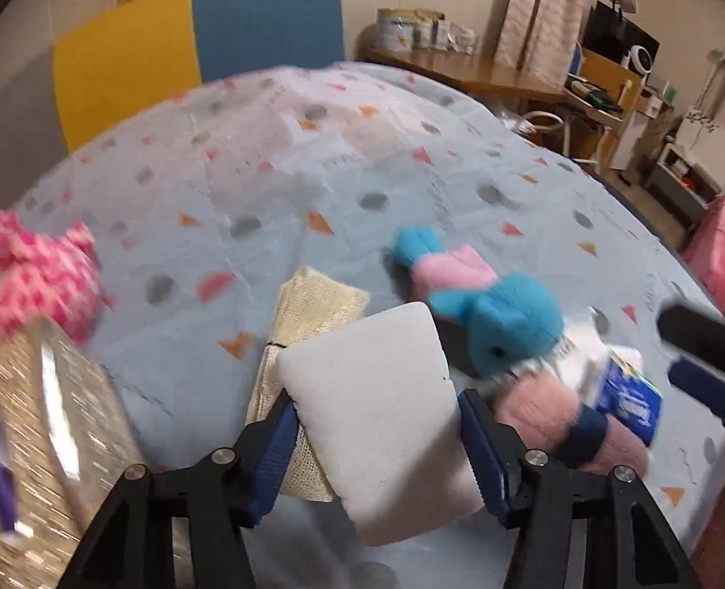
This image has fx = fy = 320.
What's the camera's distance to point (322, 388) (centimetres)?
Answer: Approximately 10.3 cm
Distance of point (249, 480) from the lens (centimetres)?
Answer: Approximately 6.6 cm
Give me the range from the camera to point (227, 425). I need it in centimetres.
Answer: Approximately 18.2 cm
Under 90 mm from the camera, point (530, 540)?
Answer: Yes
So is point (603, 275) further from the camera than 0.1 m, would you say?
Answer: Yes
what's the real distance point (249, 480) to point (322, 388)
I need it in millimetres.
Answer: Approximately 42 mm
